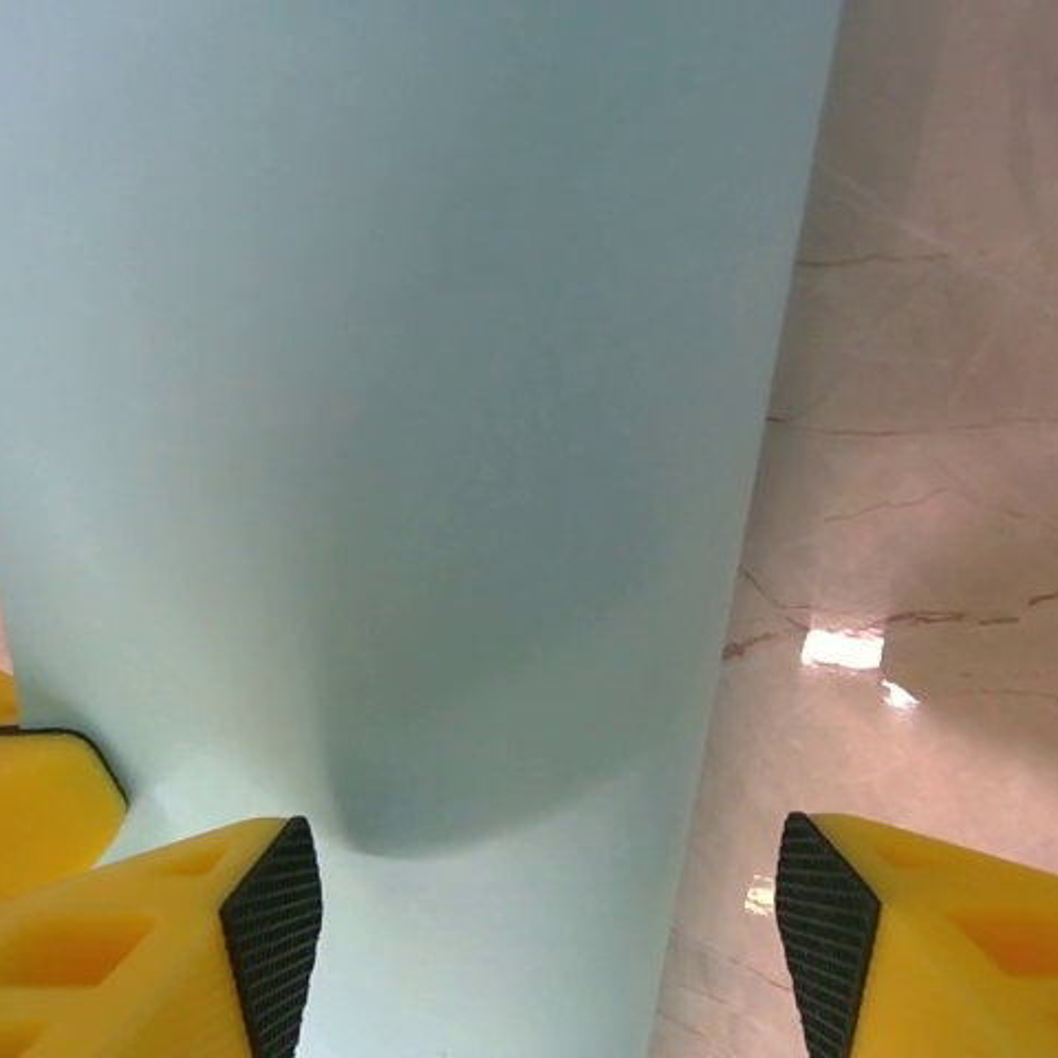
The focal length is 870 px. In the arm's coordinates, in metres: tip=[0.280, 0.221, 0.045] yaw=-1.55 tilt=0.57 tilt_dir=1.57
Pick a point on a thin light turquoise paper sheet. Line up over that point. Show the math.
Thin light turquoise paper sheet: at (353, 320)
Going straight down, the gripper lands at: (598, 794)
Offset right in the image ~ -0.020 m
Offset up in the image ~ 0.055 m
Image right, in the arm's axes = (cos(yaw), sin(yaw)) = (cos(-1.55), sin(-1.55)) = (0.021, -1.000)
Image up, in the arm's axes = (-sin(yaw), cos(yaw)) = (1.000, 0.021)
Move = offset right * image right + offset up * image up = -0.020 * (0.021, -1.000) + 0.055 * (1.000, 0.021) = (0.055, 0.021) m
Goal = tip + move = (0.280, 0.221) + (0.055, 0.021) = (0.335, 0.242) m
Length of the move = sqrt(0.055**2 + 0.021**2) = 0.059 m
Already lined up (within 0.02 m)? 0.059 >= 0.02, so no
